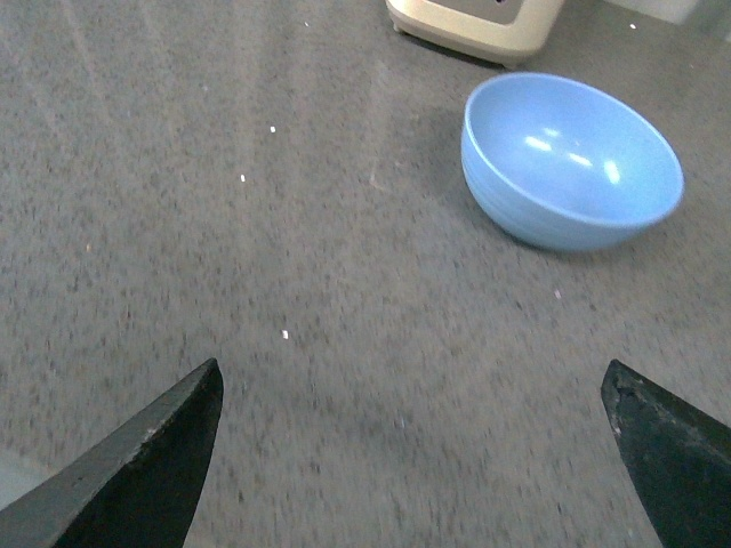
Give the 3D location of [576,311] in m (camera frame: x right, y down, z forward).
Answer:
(0.124, 0.018, 0.266)

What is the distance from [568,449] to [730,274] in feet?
0.63

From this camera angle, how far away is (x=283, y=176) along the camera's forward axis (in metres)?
0.30

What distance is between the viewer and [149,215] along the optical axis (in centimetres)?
26.3

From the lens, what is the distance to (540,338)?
0.824 feet

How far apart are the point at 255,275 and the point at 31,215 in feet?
0.43

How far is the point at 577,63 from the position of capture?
454 millimetres

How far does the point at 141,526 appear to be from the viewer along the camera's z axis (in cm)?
7.1

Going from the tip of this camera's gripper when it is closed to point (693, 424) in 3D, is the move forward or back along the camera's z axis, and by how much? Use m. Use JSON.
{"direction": "back", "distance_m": 0.023}

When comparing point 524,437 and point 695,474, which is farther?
point 524,437

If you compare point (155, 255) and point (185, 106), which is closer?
point (155, 255)

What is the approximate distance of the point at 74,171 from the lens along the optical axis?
10.83 inches

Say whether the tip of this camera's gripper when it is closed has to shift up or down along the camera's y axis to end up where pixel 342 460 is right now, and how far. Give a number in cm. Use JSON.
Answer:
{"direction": "down", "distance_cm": 5.7}

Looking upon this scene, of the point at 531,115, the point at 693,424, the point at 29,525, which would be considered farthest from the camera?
the point at 531,115

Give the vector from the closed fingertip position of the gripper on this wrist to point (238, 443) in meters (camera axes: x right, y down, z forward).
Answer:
(-0.064, 0.049, 0.094)

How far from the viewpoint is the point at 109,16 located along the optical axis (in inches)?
15.16

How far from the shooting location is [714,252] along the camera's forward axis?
314 millimetres

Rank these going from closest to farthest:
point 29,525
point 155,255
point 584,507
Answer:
point 29,525 → point 584,507 → point 155,255

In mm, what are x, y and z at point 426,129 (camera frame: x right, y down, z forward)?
(47, -117, 352)

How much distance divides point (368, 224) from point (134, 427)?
0.22 metres

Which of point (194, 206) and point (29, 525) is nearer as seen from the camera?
point (29, 525)

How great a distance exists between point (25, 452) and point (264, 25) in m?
0.38

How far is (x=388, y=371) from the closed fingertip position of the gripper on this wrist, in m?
0.13

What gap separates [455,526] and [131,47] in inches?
16.04

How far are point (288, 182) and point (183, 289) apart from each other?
101 mm

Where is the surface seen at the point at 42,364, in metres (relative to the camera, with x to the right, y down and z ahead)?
(-0.145, 0.038, 0.203)

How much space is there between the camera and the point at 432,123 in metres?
0.36
